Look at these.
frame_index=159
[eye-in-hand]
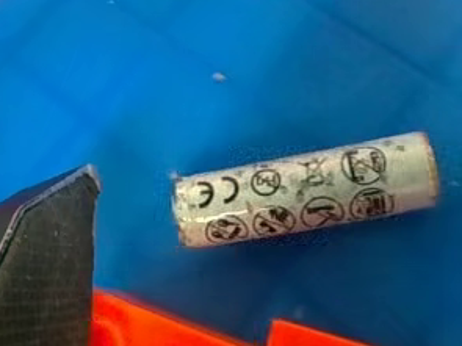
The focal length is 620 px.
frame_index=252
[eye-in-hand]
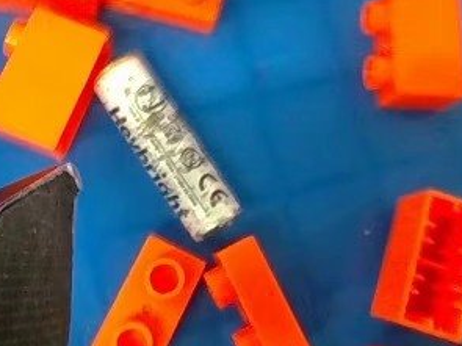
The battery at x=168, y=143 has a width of 13mm.
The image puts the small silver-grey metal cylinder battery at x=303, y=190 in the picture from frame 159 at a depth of 113mm.
